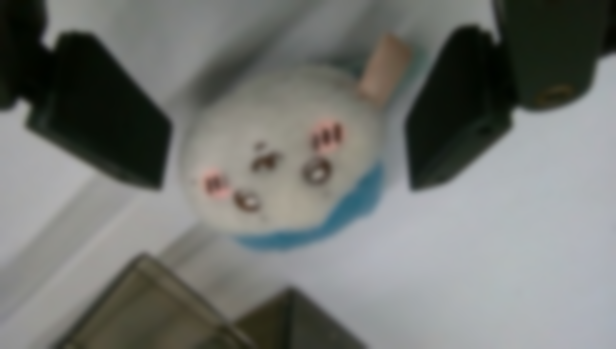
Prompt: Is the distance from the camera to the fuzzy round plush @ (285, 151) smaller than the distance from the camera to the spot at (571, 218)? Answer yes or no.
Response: Yes

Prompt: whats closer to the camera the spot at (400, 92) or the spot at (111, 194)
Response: spot at (400, 92)

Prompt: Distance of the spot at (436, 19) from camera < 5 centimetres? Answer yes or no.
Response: No

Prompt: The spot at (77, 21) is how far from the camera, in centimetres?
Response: 10.1

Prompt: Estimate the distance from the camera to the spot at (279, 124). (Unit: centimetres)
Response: 8.1

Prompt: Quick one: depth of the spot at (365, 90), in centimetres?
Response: 8.8

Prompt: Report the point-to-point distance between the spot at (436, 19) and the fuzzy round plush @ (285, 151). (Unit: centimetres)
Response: 6.5

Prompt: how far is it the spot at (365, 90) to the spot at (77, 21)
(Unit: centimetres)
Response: 9.5

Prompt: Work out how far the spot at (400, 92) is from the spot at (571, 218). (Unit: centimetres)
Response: 9.5

